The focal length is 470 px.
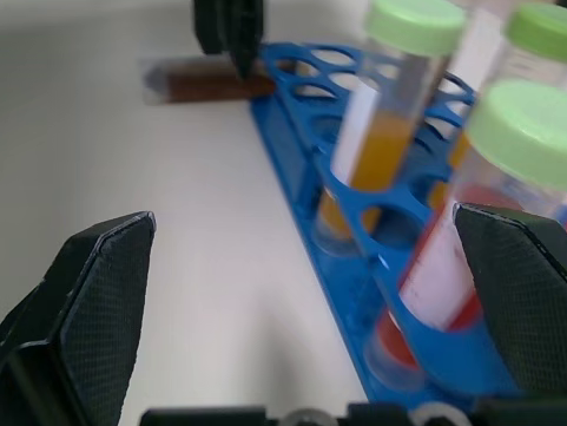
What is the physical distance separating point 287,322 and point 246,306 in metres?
0.018

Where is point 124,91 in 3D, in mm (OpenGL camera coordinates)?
(-100, 76, -290)

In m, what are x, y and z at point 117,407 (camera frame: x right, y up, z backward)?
(-0.027, -0.032, -0.075)

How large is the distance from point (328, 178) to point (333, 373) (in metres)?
0.079

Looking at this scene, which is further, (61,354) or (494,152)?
(494,152)

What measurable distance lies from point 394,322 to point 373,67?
8.9cm

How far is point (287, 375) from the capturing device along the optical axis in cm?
17.3

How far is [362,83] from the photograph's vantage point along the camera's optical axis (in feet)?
0.560

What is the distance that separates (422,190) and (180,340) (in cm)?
12.5

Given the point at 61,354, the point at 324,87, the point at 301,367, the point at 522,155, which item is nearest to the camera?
the point at 61,354

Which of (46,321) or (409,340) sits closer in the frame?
(46,321)

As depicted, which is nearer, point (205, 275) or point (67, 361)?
point (67, 361)

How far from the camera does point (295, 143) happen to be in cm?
23.0

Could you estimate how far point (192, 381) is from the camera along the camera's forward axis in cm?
16.3

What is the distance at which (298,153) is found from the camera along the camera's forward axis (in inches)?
8.93

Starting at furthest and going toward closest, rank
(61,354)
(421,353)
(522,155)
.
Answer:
(421,353)
(522,155)
(61,354)

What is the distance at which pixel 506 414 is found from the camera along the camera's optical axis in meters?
0.047

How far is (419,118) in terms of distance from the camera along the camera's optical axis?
0.183 meters

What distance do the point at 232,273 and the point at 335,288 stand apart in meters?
0.045

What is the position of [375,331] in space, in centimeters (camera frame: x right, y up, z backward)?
(3.5, -4.5, -18.0)

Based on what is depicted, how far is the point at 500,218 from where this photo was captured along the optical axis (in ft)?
0.288

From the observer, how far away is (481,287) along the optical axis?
0.095 m
